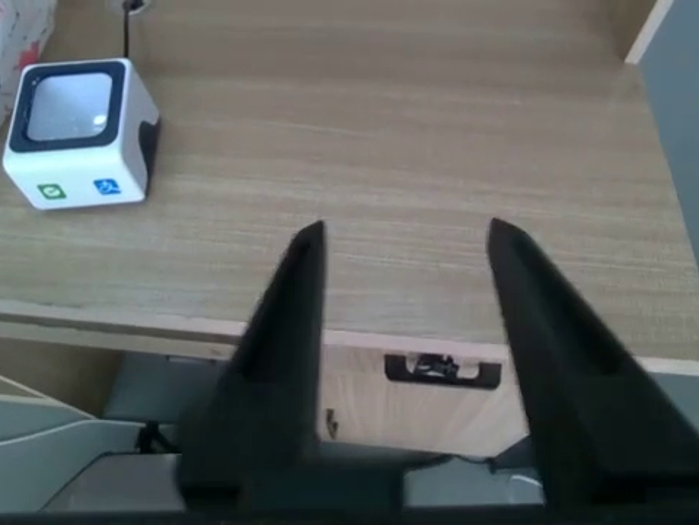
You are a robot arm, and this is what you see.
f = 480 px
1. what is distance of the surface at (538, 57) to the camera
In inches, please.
20.4 inches
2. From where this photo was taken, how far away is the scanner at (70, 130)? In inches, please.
15.5 inches
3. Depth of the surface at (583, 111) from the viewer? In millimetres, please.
476 millimetres
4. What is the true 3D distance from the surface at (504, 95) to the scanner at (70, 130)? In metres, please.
0.406 metres
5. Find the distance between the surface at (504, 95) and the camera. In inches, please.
19.3 inches
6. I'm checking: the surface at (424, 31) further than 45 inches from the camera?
no
